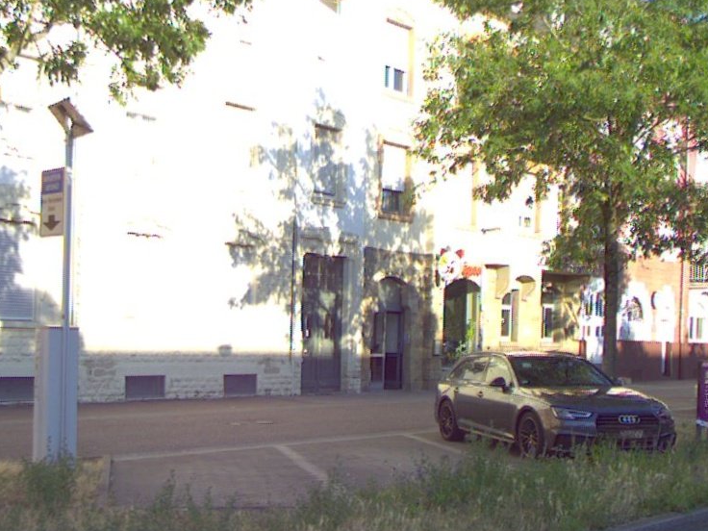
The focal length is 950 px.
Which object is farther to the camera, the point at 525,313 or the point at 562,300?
the point at 562,300

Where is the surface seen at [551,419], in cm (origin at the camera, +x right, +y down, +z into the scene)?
(245, 190, 1254)

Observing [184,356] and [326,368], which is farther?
[326,368]

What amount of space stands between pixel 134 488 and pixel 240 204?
44.6ft

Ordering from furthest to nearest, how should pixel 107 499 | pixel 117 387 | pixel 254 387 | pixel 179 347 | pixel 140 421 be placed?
pixel 254 387, pixel 179 347, pixel 117 387, pixel 140 421, pixel 107 499

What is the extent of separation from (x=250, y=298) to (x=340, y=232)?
11.5 feet

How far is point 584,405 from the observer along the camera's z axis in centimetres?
1247

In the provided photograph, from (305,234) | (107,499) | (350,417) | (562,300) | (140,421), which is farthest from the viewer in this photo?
(562,300)

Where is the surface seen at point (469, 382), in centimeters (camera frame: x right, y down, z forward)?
(175, 175, 1516)

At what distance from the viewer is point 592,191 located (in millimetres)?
19649

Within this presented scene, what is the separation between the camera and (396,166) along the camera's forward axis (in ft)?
90.6

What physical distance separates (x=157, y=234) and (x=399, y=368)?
9.63m

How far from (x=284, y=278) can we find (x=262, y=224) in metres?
1.43

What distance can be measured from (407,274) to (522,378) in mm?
14010

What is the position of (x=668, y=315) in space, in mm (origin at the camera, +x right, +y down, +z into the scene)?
(12249, 1984, 40473)

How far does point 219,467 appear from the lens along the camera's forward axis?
1117 cm

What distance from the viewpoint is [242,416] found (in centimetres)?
1751

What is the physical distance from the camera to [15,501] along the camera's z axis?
752cm

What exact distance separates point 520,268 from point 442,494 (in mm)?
22585

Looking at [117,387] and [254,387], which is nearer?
[117,387]

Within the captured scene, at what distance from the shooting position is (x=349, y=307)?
84.3 ft

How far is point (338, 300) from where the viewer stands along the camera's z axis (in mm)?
25619

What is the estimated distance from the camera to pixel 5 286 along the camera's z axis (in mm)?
18090
